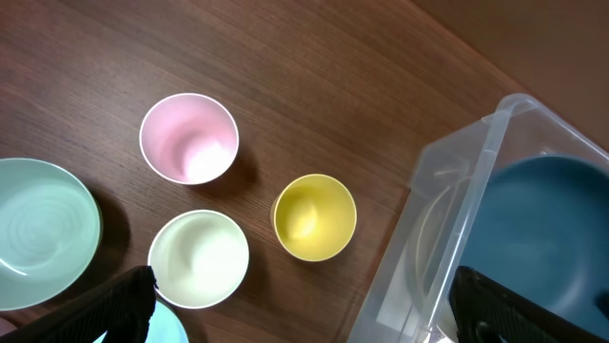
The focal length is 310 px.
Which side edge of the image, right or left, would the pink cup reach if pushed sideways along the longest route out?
right

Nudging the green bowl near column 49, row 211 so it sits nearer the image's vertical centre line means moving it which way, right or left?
right

